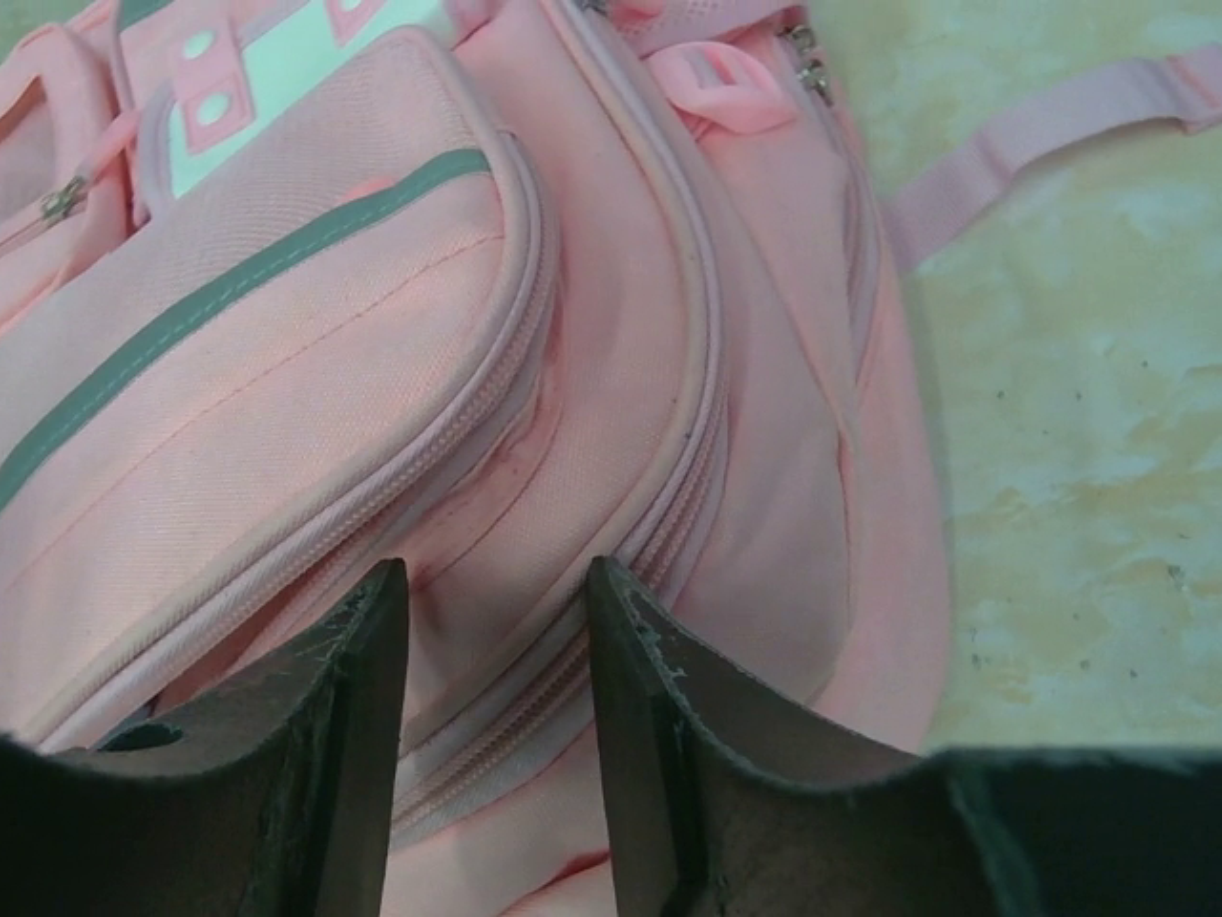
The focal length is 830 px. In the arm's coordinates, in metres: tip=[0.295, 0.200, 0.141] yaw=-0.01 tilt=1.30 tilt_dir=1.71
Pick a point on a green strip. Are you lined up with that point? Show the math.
Green strip: at (457, 163)
Going straight down, the gripper lands at: (500, 578)
Error right in the picture ≈ -0.002 m
Error up in the picture ≈ 0.081 m
Picture right, in the arm's axes = (cos(yaw), sin(yaw)) = (cos(-0.01), sin(-0.01)) = (1.000, -0.010)
Picture up, in the arm's axes = (-sin(yaw), cos(yaw)) = (0.010, 1.000)
Move = error right * picture right + error up * picture up = -0.002 * (1.000, -0.010) + 0.081 * (0.010, 1.000) = (-0.001, 0.081) m
Target = tip + move = (0.295, 0.200) + (-0.001, 0.081) = (0.294, 0.281) m
Length of the move = sqrt((-0.001)^2 + 0.081^2) = 0.081 m
Lined up (within 0.02 m)? 0.081 >= 0.02, so no
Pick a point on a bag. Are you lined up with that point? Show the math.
Bag: at (484, 339)
Going straight down, the gripper lands at: (500, 578)
Error right in the picture ≈ 0.009 m
Error up in the picture ≈ 0.035 m
Picture right, in the arm's axes = (cos(yaw), sin(yaw)) = (cos(-0.01), sin(-0.01)) = (1.000, -0.010)
Picture up, in the arm's axes = (-sin(yaw), cos(yaw)) = (0.010, 1.000)
Move = error right * picture right + error up * picture up = 0.009 * (1.000, -0.010) + 0.035 * (0.010, 1.000) = (0.009, 0.035) m
Target = tip + move = (0.295, 0.200) + (0.009, 0.035) = (0.304, 0.235) m
Length of the move = sqrt(0.009^2 + 0.035^2) = 0.036 m
Lined up (within 0.02 m)? 0.036 >= 0.02, so no
